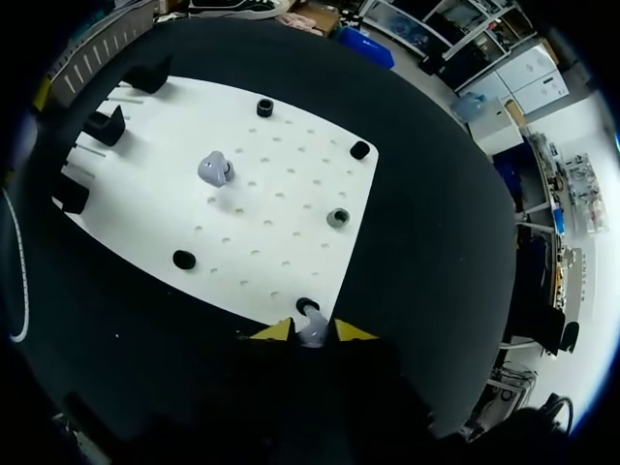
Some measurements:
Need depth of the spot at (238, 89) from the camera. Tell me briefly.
Estimated at 12.8 cm.
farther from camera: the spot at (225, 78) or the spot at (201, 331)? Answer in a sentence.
The more distant is the spot at (225, 78).
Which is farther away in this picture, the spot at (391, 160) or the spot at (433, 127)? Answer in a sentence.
The spot at (433, 127) lies farther out.
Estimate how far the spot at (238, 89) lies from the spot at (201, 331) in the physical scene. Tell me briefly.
Just about 19.0 cm.
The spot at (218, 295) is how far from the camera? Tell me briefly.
About 11.2 cm.
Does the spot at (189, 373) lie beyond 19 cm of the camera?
No
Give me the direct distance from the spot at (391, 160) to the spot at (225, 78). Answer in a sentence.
My estimate is 17.9 cm.
